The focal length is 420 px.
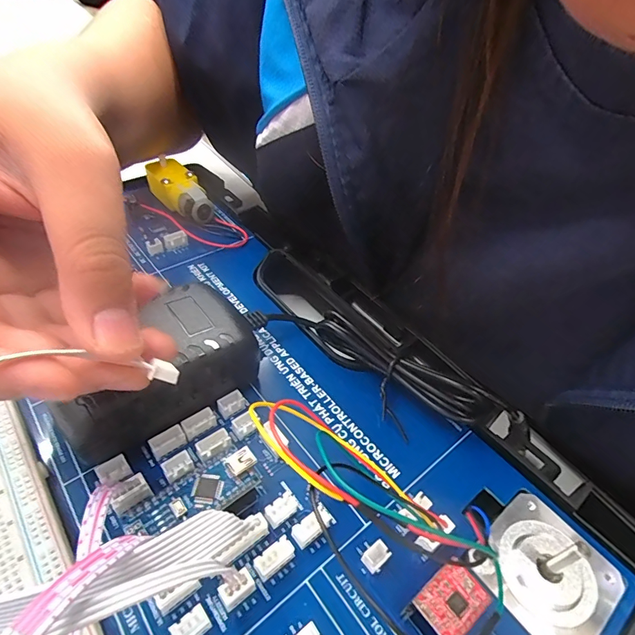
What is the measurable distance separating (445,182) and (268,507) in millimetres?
143

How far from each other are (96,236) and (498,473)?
171mm

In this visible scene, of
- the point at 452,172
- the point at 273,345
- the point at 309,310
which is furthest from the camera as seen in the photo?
the point at 309,310

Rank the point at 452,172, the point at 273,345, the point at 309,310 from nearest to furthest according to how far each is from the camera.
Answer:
the point at 452,172
the point at 273,345
the point at 309,310

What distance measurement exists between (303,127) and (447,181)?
0.231 ft

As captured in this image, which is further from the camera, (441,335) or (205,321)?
(441,335)

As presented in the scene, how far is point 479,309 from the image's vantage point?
0.20 metres

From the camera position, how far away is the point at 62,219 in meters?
0.12

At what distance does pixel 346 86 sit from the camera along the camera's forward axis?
0.529 ft

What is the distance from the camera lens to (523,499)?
0.538ft

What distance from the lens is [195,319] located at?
171 mm

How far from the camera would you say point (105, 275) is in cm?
11.7

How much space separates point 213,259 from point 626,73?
0.21 meters

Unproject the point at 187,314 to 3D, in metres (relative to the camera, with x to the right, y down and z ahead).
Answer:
(-0.054, -0.001, 0.172)

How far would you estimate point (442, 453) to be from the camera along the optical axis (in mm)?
177

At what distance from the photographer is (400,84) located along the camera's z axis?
157 millimetres

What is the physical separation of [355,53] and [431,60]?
28 millimetres

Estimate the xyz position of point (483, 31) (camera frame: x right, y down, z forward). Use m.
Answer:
(0.057, -0.097, 0.142)

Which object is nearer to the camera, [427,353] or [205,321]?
[205,321]

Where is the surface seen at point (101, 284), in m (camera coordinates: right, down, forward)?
(-0.060, -0.009, 0.117)

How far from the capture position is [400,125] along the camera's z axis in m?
0.16

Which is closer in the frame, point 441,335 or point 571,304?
point 571,304

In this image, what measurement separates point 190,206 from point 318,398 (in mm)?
151
